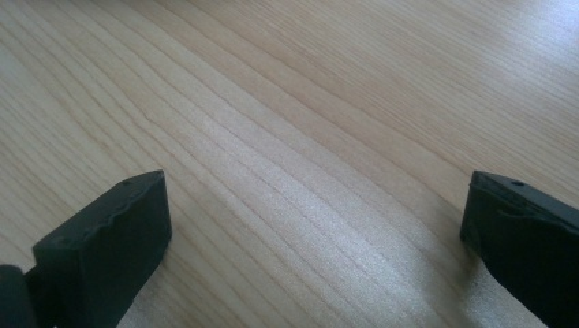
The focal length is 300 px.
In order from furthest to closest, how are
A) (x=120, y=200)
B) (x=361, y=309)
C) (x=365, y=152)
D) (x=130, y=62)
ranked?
(x=130, y=62), (x=365, y=152), (x=361, y=309), (x=120, y=200)

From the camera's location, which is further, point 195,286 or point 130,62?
point 130,62

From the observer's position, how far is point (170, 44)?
0.134m

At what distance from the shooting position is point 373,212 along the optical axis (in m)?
0.099

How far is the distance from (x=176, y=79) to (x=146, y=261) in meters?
0.080

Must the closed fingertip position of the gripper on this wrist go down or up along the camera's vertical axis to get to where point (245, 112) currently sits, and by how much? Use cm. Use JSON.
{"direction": "up", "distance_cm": 2.7}

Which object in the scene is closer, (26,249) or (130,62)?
(26,249)

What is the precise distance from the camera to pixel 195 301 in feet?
0.287

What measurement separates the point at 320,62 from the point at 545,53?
10.1 cm

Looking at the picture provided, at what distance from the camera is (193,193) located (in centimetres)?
10.2

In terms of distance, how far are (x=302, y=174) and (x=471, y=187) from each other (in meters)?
0.052

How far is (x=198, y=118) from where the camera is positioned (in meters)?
0.116

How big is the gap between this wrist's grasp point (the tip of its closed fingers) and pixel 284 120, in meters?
0.026

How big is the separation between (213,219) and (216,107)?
0.046m

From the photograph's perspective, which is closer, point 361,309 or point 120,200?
point 120,200

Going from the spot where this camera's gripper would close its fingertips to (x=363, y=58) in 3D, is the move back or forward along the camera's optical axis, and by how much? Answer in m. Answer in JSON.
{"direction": "forward", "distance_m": 0.018}

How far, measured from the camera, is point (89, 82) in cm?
12.4

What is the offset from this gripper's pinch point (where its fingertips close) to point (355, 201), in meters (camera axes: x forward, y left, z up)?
(-0.011, -0.014, -0.006)

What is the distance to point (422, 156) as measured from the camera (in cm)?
10.9

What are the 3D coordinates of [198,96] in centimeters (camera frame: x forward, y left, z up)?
(12.1, 3.7, 2.7)

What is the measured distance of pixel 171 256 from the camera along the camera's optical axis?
9.3 cm

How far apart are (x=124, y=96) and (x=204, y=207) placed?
6.1 cm

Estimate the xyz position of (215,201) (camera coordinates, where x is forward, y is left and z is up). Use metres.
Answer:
(0.101, 0.025, -0.013)

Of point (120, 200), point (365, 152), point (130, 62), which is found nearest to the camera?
point (120, 200)

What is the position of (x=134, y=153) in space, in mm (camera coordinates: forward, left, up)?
(109, 57, 4)

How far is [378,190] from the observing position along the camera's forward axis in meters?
0.103

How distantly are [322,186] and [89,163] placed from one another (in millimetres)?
85
